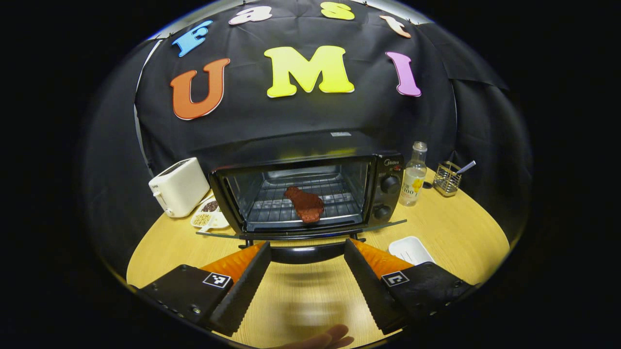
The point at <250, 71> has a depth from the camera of 16.7 inches.
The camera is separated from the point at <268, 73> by 17.3 inches.
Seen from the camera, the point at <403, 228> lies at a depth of 11.1 inches.
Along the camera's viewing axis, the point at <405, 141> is 22.5 inches out.
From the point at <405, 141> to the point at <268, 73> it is 25.4 inches.
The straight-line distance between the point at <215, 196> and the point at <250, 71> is 21.1 inches.
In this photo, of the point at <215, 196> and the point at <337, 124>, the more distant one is the point at <337, 124>.
